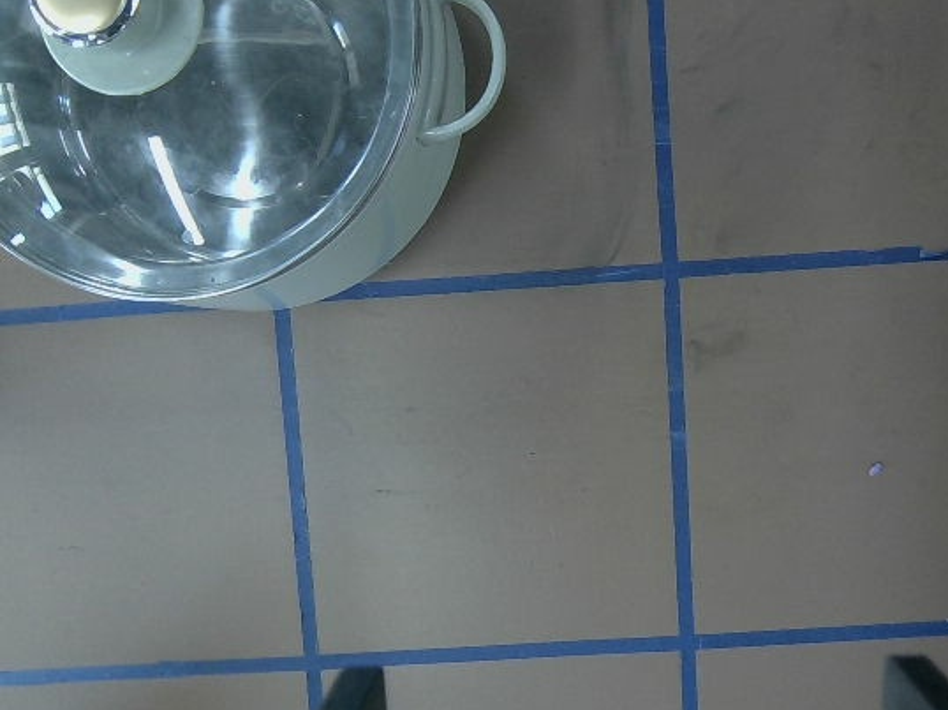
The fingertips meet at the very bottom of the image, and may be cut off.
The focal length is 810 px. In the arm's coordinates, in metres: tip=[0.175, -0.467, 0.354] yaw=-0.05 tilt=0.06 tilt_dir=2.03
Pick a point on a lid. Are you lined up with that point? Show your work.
Lid: at (189, 187)
Where the gripper would land: (606, 446)
Offset right in the picture ≈ -0.218 m
Offset up in the picture ≈ 0.151 m
Picture right, in the arm's axes = (cos(yaw), sin(yaw)) = (cos(-0.05), sin(-0.05)) = (0.999, -0.050)
Picture up, in the arm's axes = (-sin(yaw), cos(yaw)) = (0.050, 0.999)
Move = offset right × picture right + offset up × picture up = -0.218 × (0.999, -0.050) + 0.151 × (0.050, 0.999) = (-0.210, 0.162) m
New position = tip + move = (0.175, -0.467) + (-0.210, 0.162) = (-0.035, -0.305) m
Distance to move = √((-0.210)² + 0.162²) = 0.265 m
Lined up (within 0.02 m)? 0.265 ≥ 0.02, so no
